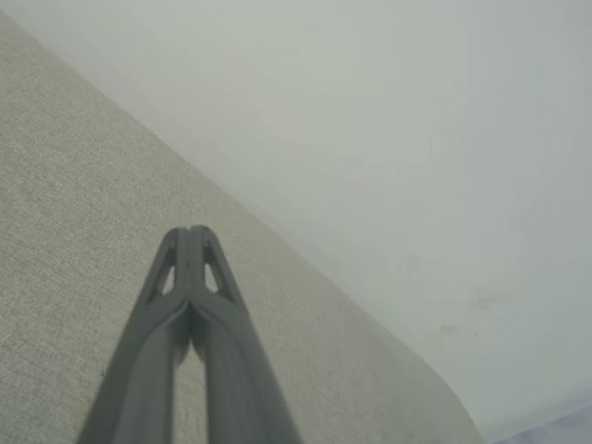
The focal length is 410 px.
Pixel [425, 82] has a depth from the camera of 25.0 inches.
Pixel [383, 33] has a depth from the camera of 23.2 inches.
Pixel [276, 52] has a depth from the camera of 23.0 inches.
